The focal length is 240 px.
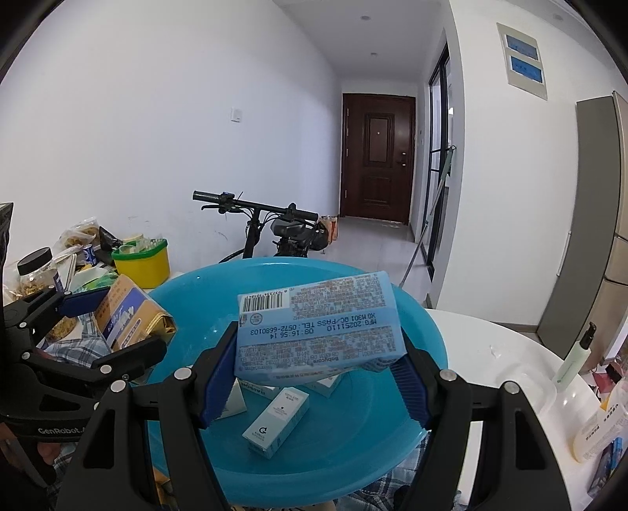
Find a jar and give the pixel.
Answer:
[35, 271]

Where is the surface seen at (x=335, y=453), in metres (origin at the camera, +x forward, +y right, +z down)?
(0.177, 0.021, 0.182)

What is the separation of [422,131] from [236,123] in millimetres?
2755

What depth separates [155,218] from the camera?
80.5cm

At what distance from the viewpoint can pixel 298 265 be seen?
0.372m

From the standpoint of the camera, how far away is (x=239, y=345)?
0.312ft

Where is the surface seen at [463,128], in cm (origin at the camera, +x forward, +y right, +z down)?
(100.3, 84.5, -75.4)

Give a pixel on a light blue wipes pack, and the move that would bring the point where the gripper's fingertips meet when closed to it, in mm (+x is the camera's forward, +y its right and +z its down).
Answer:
(318, 338), offset (-37, 1, -7)

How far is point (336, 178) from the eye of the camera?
3.613m

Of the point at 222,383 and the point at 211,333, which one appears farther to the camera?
the point at 211,333

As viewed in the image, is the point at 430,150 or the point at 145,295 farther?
the point at 430,150

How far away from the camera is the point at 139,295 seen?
0.143 metres

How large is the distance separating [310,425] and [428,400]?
0.661 feet

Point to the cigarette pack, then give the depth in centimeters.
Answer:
(126, 315), 13.3 centimeters

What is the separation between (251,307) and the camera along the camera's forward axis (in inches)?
4.16

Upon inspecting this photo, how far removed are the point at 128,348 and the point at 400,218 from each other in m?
4.162

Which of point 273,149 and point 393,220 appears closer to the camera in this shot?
point 273,149

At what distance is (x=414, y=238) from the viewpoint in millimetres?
3291

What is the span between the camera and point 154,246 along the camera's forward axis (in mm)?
448

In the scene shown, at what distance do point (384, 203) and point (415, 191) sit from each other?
597 mm
